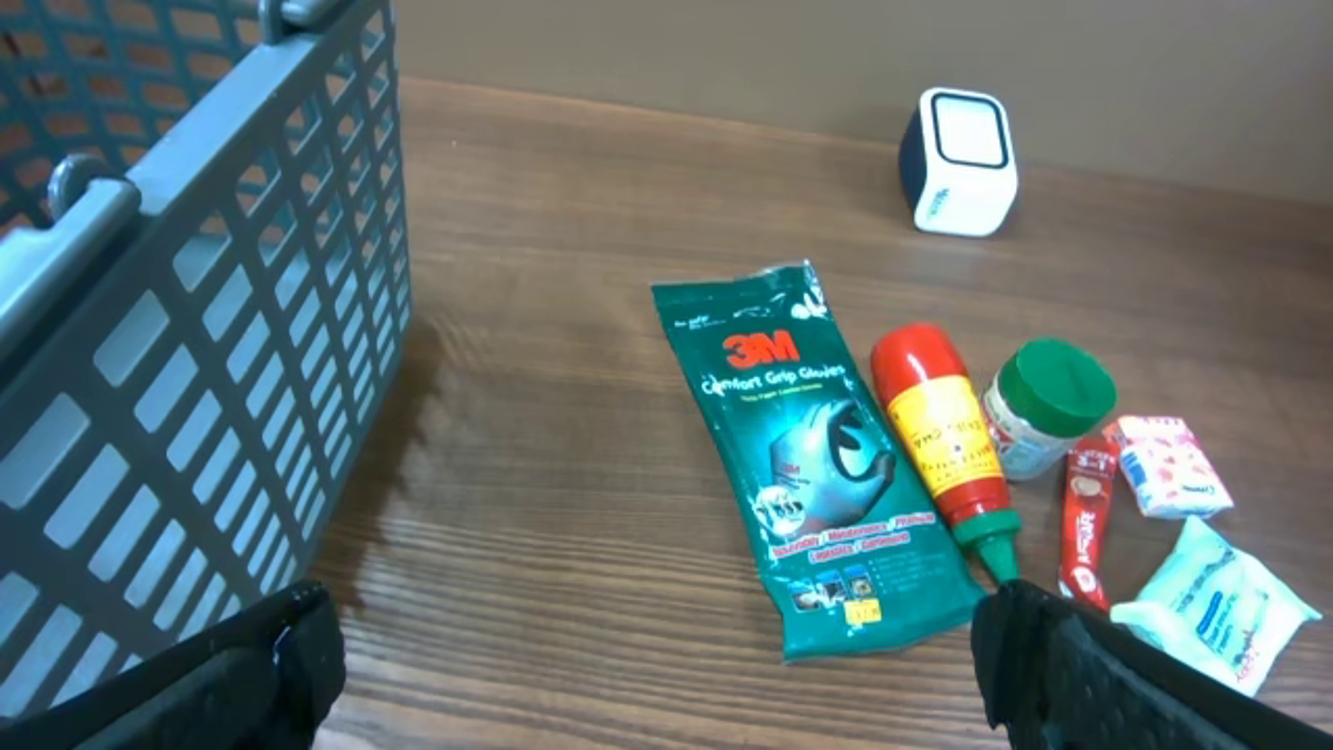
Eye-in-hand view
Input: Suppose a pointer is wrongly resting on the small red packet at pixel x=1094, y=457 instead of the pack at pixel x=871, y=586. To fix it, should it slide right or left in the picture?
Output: left
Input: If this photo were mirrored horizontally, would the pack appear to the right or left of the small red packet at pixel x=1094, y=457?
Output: right
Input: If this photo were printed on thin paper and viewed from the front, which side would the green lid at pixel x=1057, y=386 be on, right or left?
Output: right
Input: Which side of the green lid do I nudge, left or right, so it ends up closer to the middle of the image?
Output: right
